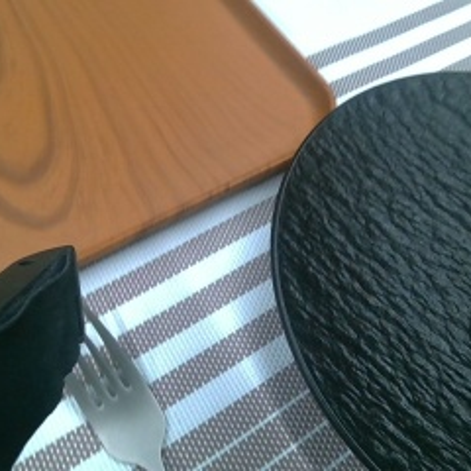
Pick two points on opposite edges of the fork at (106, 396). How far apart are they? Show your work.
True span ≈ 2.6 cm
Endpoints: (80, 416), (140, 372)
Apparent span = √((140 − 80)² + (416 − 372)²) = 74 px
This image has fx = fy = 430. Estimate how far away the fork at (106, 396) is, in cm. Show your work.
Distance = focal length × true span / apparent span = 430 × 2.6 / 74 = 15.1 cm
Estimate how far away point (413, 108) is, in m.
0.208
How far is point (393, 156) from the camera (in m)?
0.200
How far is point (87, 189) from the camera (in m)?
0.197
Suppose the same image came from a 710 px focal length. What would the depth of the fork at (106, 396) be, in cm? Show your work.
Distance = focal length × true span / apparent span = 710 × 2.6 / 74 = 24.9 cm
